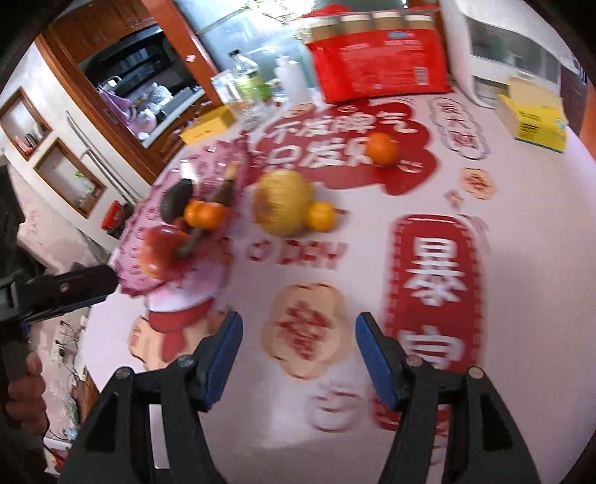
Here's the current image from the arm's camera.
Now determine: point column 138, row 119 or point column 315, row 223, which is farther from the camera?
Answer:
Point column 138, row 119 is farther.
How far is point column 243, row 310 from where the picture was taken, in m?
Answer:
Around 0.238 m.
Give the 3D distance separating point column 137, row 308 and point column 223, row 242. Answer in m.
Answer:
Approximately 0.203 m.
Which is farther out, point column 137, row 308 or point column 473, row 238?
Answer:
The more distant is point column 137, row 308.
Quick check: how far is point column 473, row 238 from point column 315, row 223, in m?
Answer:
My estimate is 0.170 m.
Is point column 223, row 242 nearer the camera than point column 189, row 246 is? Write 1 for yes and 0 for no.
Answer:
0
